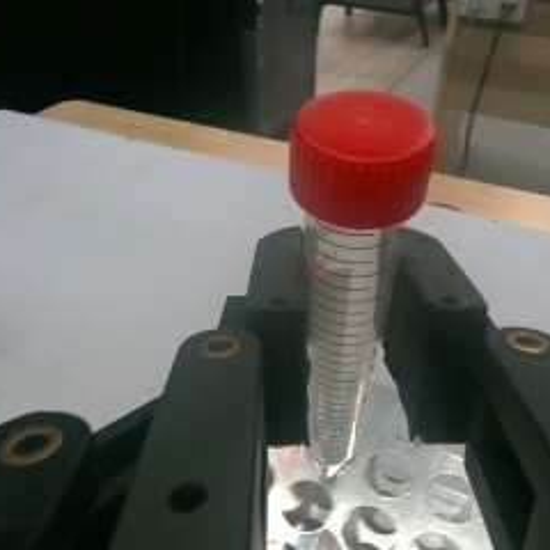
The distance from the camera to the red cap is 0.062 m.
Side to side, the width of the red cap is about 0.018 m.
